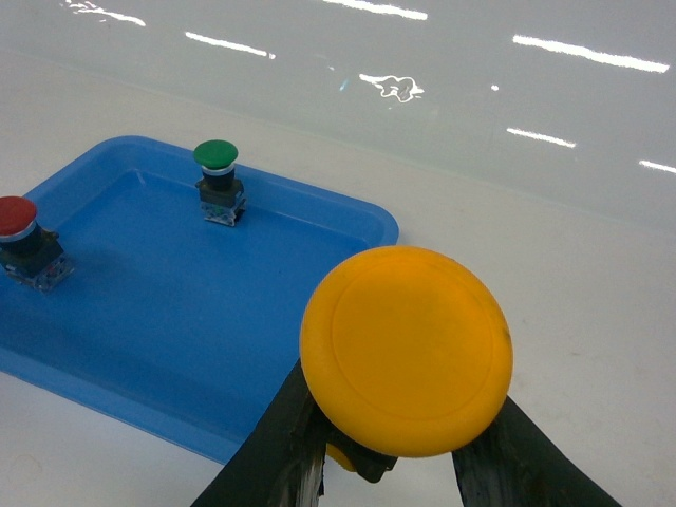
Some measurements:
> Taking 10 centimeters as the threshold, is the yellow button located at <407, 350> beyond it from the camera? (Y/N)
N
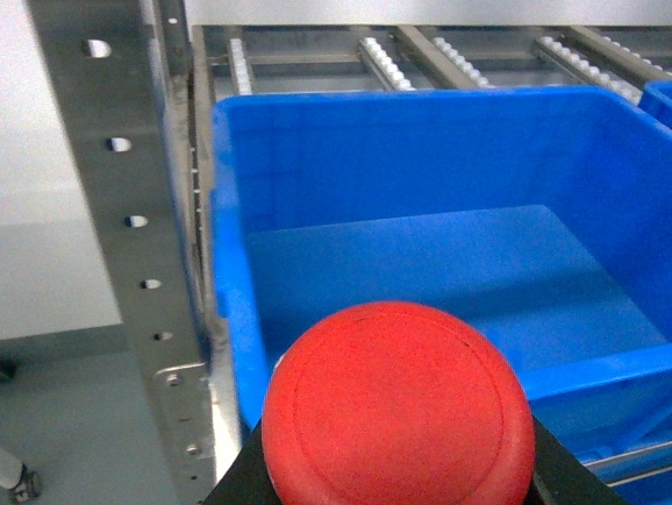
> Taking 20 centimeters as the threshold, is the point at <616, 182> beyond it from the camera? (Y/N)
Y
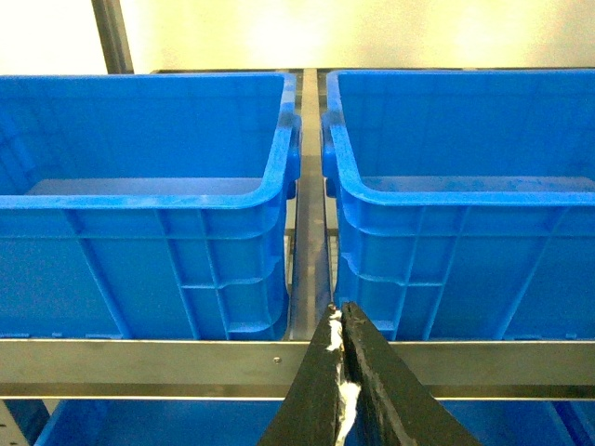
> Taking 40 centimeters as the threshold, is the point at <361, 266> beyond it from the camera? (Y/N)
N
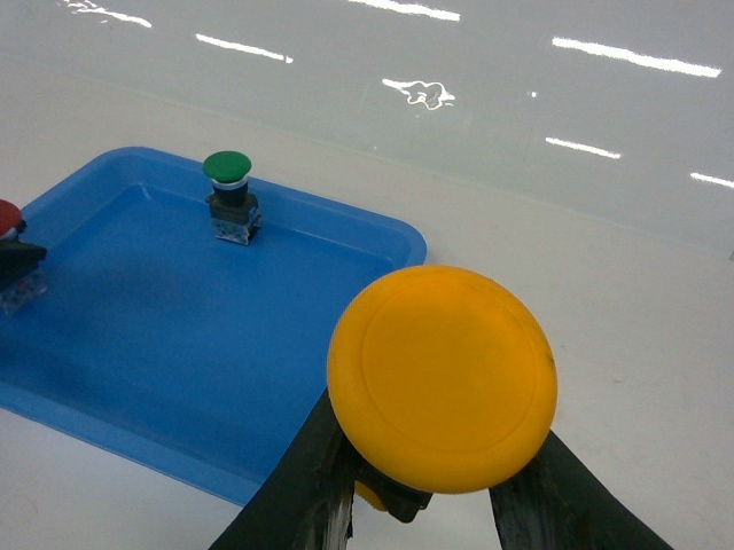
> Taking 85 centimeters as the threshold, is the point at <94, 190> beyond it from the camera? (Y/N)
N
